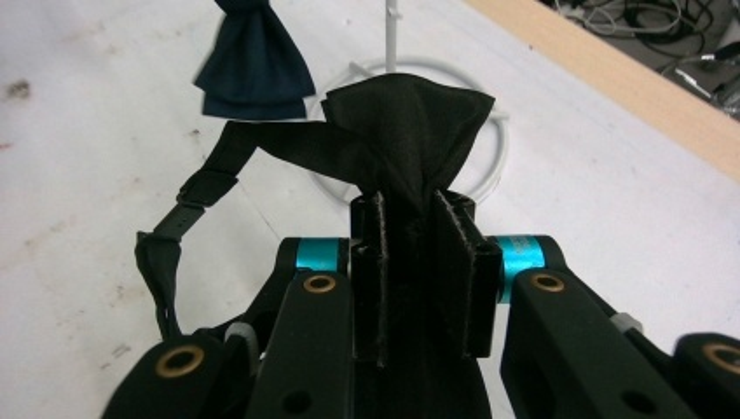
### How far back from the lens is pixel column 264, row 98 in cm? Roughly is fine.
17 cm

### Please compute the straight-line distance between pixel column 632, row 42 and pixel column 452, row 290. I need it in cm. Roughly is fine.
153 cm

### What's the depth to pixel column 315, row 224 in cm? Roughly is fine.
23 cm

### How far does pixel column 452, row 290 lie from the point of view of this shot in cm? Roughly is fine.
8 cm

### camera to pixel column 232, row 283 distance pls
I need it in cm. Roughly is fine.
22 cm

